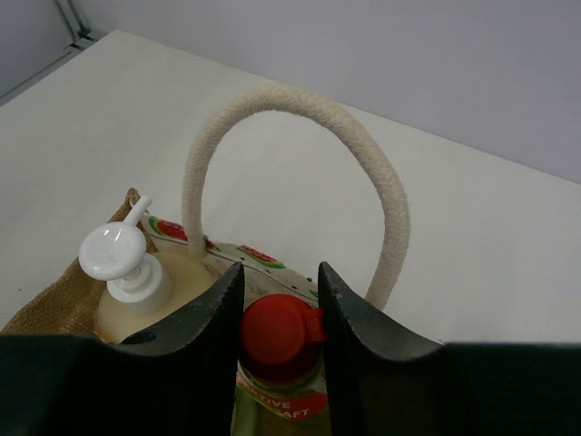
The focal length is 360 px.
Input: What is the distance between the camera and pixel (383, 102)? Tell me briefly.
Output: Pixel (383, 102) lies at roughly 485 mm from the camera.
Input: What is the distance between the camera and pixel (444, 321)? Tell me briefly.
Output: Pixel (444, 321) lies at roughly 345 mm from the camera.
Input: What is the distance between the camera and pixel (239, 402)? Tell me briefly.
Output: Pixel (239, 402) lies at roughly 185 mm from the camera.
Input: What is the distance between the camera and pixel (525, 388)? Tell me briefly.
Output: Pixel (525, 388) lies at roughly 32 mm from the camera.
Input: What is the distance between the camera and pixel (317, 388)? Tell me briefly.
Output: Pixel (317, 388) lies at roughly 130 mm from the camera.
Input: What is the distance between the camera and pixel (55, 171)? Tell me briefly.
Output: Pixel (55, 171) lies at roughly 442 mm from the camera.
Input: If I'm looking through this camera, how far away is pixel (97, 99)? Tell me briefly.
Output: Pixel (97, 99) is at a depth of 519 mm.
Input: Can you estimate how far pixel (525, 388) is from pixel (383, 102)? Tell me briefly.
Output: The 3D distance between pixel (383, 102) and pixel (525, 388) comes to 498 mm.
